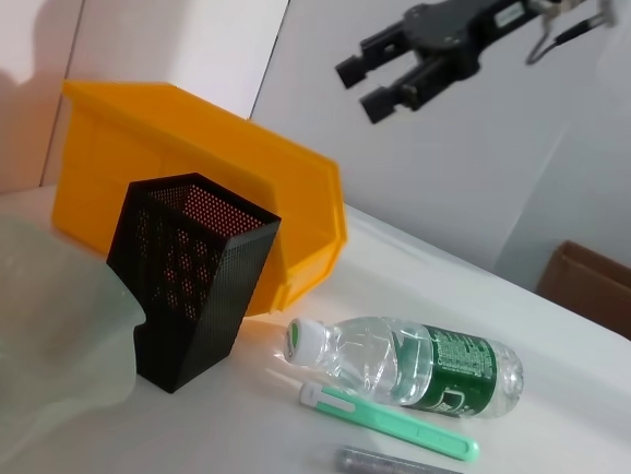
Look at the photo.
<question>How much distance separates the camera from the brown cardboard box seen at <606, 293>?</question>
<answer>About 250.7 cm.</answer>
<question>How much distance separates the camera from pixel <61, 227>?</question>
<answer>About 53.2 cm.</answer>
<question>How much distance separates the camera from pixel <176, 281>?</question>
<answer>About 38.0 cm.</answer>
<question>How much distance separates the camera from pixel <137, 3>?</question>
<answer>About 60.9 cm.</answer>
<question>How much distance separates the camera from pixel <137, 255>?</question>
<answer>About 38.6 cm.</answer>
<question>How much distance separates the camera from pixel <43, 157>?</question>
<answer>About 58.9 cm.</answer>
<question>What's the range from the camera to pixel <609, 174>?</question>
<answer>About 270.6 cm.</answer>
<question>Looking at this photo, what's the depth of pixel <153, 248>?</question>
<answer>About 38.2 cm.</answer>
